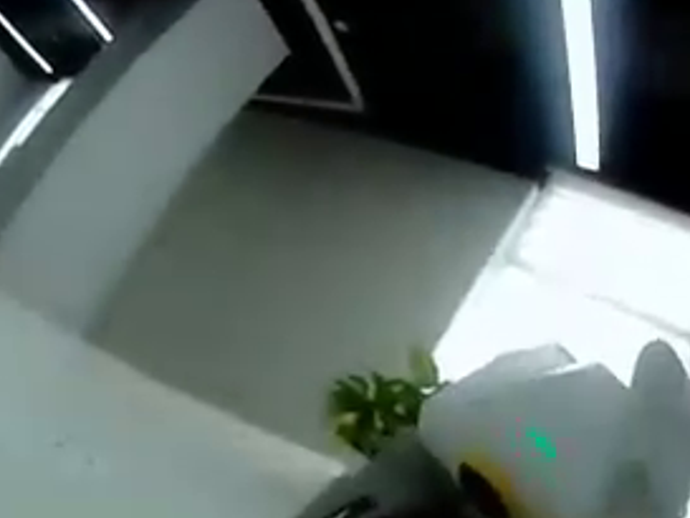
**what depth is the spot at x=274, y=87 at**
3.486 meters.

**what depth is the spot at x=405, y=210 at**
2.945 meters.

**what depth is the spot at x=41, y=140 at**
2.373 meters.

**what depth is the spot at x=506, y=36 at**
2.307 meters.

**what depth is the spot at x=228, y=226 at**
3.277 meters.

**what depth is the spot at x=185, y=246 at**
3.314 meters.

